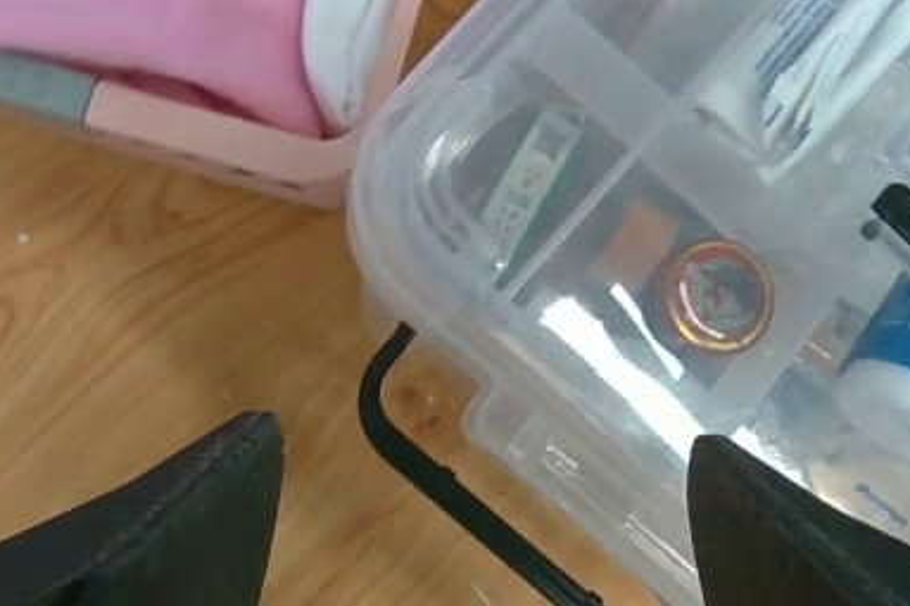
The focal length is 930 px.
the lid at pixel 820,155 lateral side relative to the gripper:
Right.
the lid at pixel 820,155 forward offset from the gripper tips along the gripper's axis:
2.6 in.
